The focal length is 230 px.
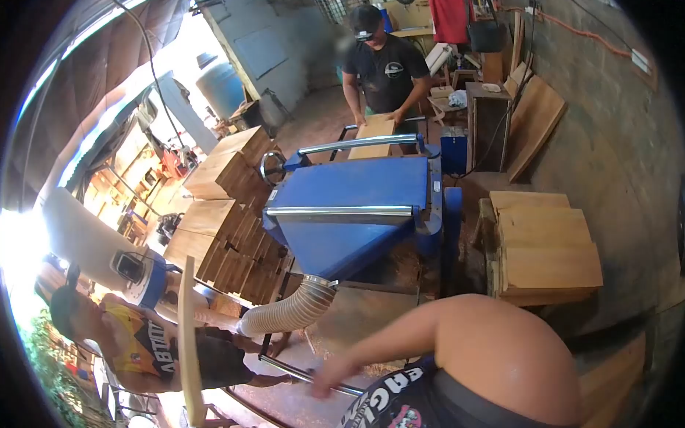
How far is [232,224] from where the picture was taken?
3.289 feet

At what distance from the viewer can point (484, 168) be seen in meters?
1.598

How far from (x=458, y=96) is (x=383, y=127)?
1.432 m

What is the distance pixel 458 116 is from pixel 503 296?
88.17 inches

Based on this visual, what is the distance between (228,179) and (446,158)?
0.997 meters

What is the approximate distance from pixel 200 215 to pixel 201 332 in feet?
2.089

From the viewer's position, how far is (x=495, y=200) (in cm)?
96.2

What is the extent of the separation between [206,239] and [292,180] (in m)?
0.506

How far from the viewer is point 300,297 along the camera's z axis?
605 mm

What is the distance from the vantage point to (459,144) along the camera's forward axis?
30.05 inches

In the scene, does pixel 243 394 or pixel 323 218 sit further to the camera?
pixel 243 394

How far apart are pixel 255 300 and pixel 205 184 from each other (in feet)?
2.153

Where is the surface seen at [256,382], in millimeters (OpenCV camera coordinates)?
(-492, 924, 926)

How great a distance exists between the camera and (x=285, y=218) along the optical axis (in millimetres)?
832

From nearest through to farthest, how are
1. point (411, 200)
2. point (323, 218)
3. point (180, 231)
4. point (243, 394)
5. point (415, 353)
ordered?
point (415, 353)
point (411, 200)
point (323, 218)
point (180, 231)
point (243, 394)

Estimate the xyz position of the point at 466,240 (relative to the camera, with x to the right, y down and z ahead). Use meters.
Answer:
(0.876, 0.177, 1.423)

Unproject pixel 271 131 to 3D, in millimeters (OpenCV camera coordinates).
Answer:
(-1043, -1221, 3058)

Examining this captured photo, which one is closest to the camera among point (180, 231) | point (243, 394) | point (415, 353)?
point (415, 353)

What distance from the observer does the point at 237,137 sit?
1147mm

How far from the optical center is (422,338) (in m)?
0.352

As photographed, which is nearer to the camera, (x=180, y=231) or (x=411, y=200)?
(x=411, y=200)

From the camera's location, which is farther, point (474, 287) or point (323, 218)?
point (474, 287)

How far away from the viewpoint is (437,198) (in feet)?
2.294
